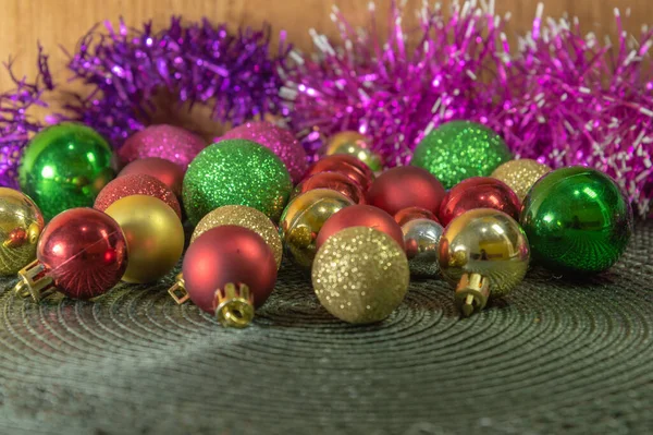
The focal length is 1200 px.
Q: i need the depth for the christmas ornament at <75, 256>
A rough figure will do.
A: 0.40 meters.
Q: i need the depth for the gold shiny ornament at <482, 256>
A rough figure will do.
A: 0.40 meters.
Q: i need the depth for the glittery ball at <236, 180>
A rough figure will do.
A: 0.47 meters.
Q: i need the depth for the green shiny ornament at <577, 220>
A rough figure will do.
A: 0.42 meters.
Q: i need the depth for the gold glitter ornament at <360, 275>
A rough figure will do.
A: 0.37 meters.
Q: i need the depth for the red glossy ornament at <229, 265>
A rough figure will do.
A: 0.38 meters.
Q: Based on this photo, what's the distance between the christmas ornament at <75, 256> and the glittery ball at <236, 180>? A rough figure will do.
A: 0.09 meters.
